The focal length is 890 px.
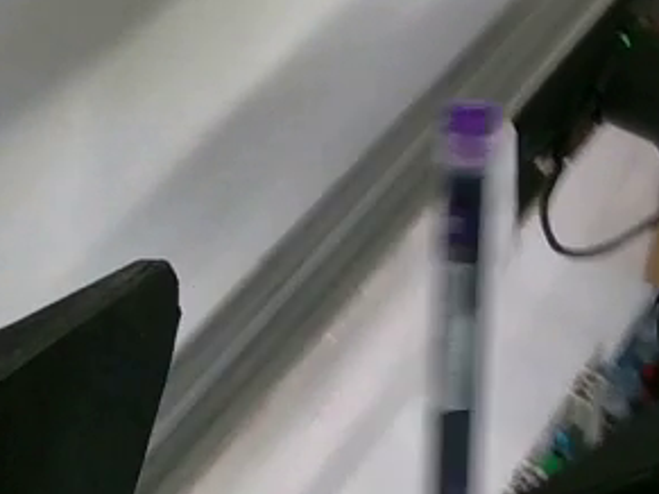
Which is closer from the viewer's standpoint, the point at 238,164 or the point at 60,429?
the point at 60,429

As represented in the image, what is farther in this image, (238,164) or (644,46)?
(644,46)

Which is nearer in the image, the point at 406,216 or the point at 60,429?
the point at 60,429

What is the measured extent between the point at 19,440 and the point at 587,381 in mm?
870

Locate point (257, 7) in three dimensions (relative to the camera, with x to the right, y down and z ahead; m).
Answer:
(-0.021, -0.072, 0.267)

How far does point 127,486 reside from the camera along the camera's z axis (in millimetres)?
138

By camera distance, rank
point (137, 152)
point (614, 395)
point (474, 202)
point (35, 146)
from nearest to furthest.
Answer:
point (474, 202), point (35, 146), point (137, 152), point (614, 395)

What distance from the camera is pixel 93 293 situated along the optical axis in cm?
13.2

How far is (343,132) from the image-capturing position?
1.105ft

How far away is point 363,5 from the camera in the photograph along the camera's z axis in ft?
1.013

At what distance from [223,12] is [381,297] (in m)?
0.193

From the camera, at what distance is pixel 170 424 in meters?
0.336

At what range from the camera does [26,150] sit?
22.7cm

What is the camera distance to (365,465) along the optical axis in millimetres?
505

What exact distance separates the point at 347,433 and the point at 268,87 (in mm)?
227

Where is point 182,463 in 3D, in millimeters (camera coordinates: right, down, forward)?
(-55, 82, 355)

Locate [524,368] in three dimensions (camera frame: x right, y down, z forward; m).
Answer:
(0.155, 0.096, 0.700)

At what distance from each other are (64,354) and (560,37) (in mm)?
395

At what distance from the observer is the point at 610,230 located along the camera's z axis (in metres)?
0.735

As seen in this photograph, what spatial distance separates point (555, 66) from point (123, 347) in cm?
37.4

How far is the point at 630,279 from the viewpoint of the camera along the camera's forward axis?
2.928 feet

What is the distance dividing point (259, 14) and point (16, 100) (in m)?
0.081

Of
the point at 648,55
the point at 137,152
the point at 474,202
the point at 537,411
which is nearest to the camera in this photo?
the point at 474,202
